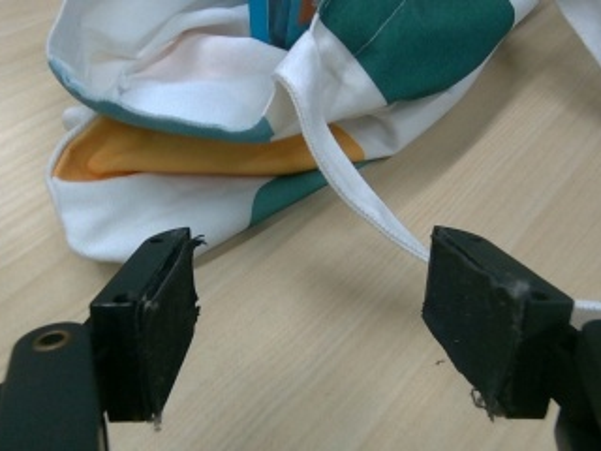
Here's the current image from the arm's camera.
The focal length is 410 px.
depth of the spot at pixel x=30, y=264
In m, please. Round it. Leave out the unit.
Answer:
0.18
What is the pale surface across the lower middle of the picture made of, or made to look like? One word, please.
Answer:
Wood
What depth would a depth sensor at the camera report for the cloth bag at x=192, y=123? In m, please. Round it. Leave out the unit.
Answer:
0.17
Find the depth of the spot at pixel x=138, y=66. In m, please. Round it. Leave out the unit.
Answer:
0.22
Determine the distance from the cloth bag at x=192, y=123 to the spot at pixel x=136, y=341. In m, please. Round it. Leave out the unit.
Answer:
0.12
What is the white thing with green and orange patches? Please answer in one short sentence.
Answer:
It is a folded or crumpled piece of fabric, probably a cloth bag.
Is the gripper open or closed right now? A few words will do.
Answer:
It is open.
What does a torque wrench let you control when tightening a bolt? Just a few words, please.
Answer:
How tightly it's turned
